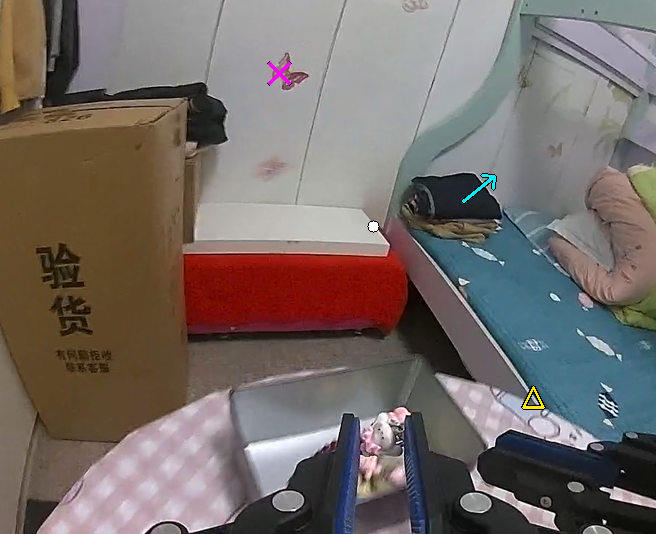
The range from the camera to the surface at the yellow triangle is 80.0 cm.
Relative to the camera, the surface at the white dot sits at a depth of 147.0 cm.
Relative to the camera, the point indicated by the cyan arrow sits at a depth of 164.4 cm.
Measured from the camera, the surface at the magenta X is 127.6 cm away.
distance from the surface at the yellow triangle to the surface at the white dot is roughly 85.8 cm
